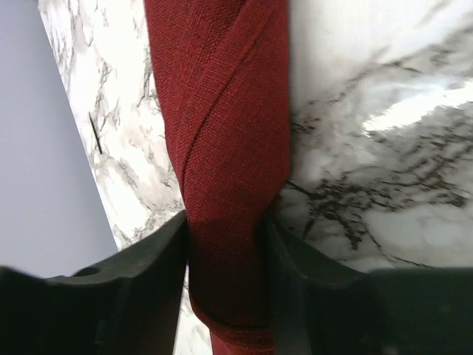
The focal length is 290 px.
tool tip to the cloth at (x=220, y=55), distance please I'd put it at 7.8 centimetres.
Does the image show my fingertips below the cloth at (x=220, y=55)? Yes.
